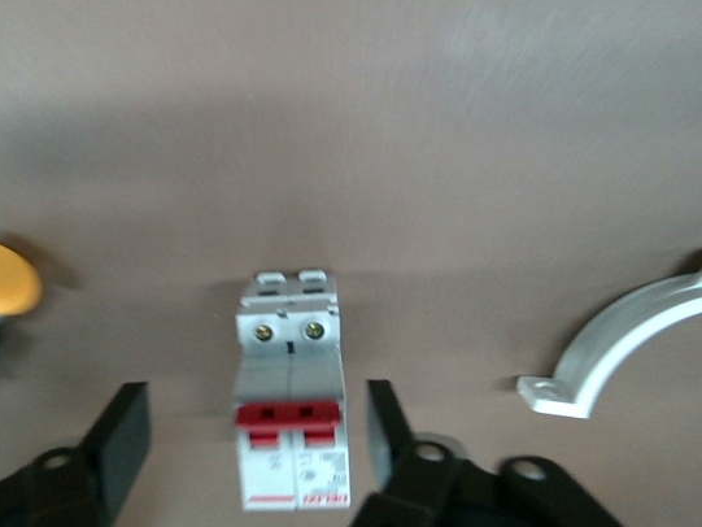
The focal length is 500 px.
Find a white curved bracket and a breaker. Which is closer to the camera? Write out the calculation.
White curved bracket: pixel (659, 305), depth ≈ 20.2 cm
Breaker: pixel (291, 423), depth ≈ 15.6 cm
Depths: 15.6 < 20.2
Answer: breaker
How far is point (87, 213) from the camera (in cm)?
21.7
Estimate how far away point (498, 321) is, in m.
0.22
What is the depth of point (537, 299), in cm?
21.6
